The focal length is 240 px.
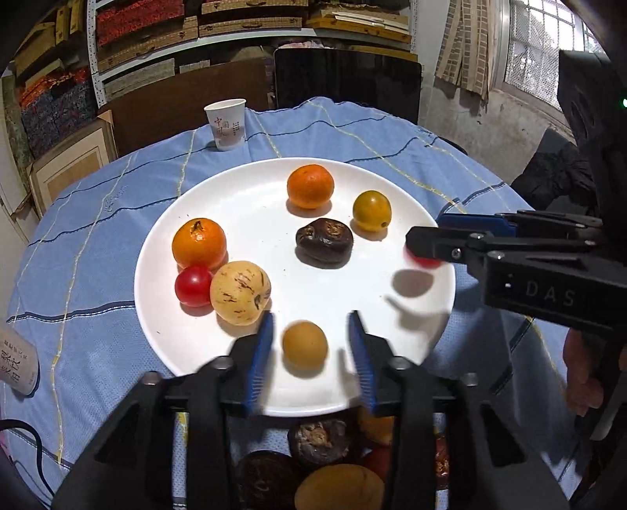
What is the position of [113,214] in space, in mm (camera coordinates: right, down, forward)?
(-286, -64, 261)

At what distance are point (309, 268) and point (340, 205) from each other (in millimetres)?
90

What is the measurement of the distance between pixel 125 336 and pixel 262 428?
0.447ft

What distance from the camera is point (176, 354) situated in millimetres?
119

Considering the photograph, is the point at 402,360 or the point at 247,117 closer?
the point at 402,360

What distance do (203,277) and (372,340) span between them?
11.8 centimetres

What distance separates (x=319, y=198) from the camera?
0.743ft

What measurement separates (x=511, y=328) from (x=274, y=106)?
4.380 ft

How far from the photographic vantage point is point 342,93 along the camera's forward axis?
3.621 feet

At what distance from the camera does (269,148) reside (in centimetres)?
37.3

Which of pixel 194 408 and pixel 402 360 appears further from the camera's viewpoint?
pixel 402 360

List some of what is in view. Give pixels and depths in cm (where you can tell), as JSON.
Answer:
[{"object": "barred window", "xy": [549, 47]}, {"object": "blue cloth", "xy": [98, 243]}, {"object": "tan fruit", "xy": [305, 344], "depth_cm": 10.2}]

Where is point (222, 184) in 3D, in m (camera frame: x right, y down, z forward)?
(-0.095, -0.081, 0.241)

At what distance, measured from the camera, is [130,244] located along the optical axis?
220 mm

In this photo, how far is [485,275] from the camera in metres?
0.071

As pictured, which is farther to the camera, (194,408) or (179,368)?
(179,368)

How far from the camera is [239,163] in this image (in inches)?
13.48

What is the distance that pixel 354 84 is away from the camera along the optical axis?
1.085 metres
